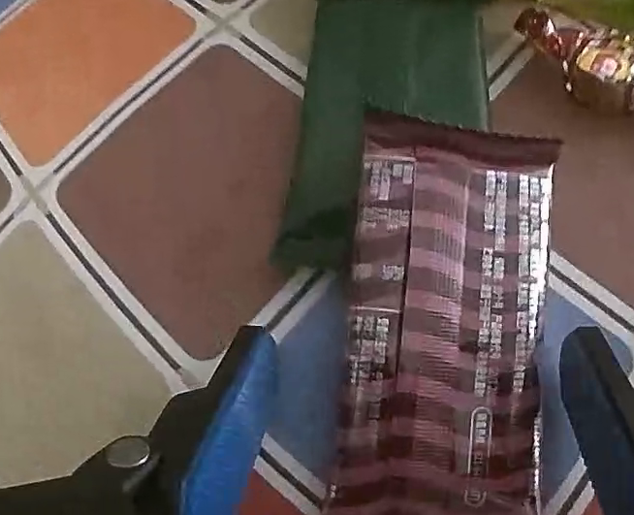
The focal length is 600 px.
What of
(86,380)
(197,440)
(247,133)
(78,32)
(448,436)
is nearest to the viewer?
(197,440)

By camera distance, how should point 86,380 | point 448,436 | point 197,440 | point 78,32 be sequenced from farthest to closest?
point 78,32
point 86,380
point 448,436
point 197,440

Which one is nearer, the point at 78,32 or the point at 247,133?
the point at 247,133

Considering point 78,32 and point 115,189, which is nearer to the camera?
point 115,189

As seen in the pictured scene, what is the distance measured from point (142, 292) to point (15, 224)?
4.6 cm

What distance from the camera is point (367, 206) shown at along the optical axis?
0.407 ft

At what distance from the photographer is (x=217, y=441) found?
0.088 m

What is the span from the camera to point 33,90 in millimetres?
170

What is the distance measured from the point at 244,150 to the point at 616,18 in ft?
0.379

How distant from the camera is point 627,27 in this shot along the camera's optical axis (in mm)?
150

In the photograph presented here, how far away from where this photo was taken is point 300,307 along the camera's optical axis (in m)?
0.136

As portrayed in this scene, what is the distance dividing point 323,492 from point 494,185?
0.247 ft

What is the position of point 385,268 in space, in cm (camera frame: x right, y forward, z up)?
(1.4, 12.0, -0.2)

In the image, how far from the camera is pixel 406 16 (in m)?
0.151

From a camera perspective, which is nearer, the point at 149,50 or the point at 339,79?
the point at 339,79

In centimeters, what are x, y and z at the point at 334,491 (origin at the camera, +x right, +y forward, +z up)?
(0.2, 11.5, -4.8)

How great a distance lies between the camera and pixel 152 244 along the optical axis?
0.478ft

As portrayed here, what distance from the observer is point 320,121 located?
14.3 centimetres

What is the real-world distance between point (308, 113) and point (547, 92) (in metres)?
0.067

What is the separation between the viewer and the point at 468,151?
0.125 meters

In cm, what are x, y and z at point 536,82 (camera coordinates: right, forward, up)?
(6.0, 15.2, 4.8)

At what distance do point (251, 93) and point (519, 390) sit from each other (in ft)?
0.342

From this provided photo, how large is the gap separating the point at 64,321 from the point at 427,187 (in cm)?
9.4
